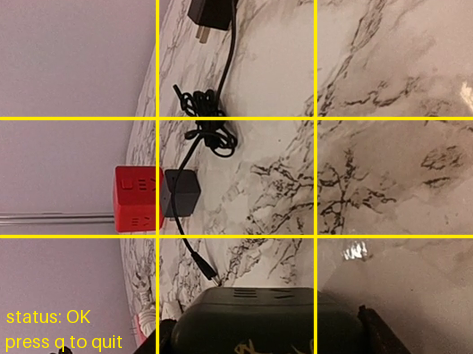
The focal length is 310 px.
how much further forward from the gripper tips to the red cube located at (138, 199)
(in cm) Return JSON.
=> {"value_cm": 22.3}
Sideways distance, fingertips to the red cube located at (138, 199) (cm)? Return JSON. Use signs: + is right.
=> {"right_cm": -13.4}
